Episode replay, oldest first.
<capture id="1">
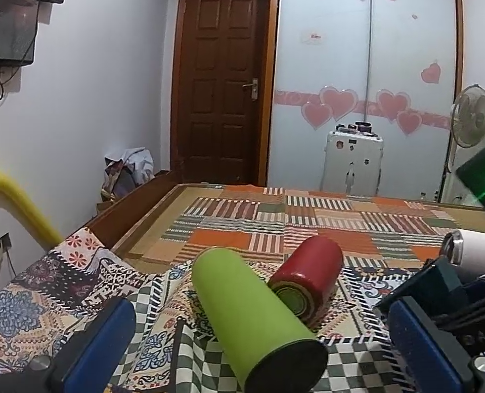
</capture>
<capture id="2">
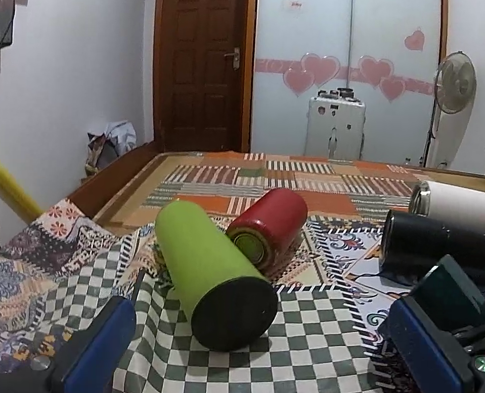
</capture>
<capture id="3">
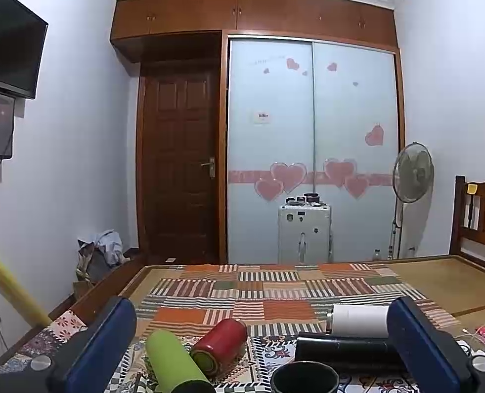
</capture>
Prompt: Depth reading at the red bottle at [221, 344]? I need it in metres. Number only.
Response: 0.43

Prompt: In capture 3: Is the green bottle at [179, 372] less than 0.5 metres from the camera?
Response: Yes.

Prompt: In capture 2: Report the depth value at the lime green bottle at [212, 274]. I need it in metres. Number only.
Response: 0.19

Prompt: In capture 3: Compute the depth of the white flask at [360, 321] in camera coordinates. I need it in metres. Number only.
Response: 0.44

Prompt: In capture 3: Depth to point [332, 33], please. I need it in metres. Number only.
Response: 2.24

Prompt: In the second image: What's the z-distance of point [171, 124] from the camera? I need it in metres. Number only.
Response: 2.82

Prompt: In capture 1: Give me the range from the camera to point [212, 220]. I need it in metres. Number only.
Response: 1.04

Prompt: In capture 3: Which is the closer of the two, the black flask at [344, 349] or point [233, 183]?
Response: black flask at [344, 349]

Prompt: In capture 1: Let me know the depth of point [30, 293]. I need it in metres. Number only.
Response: 0.38

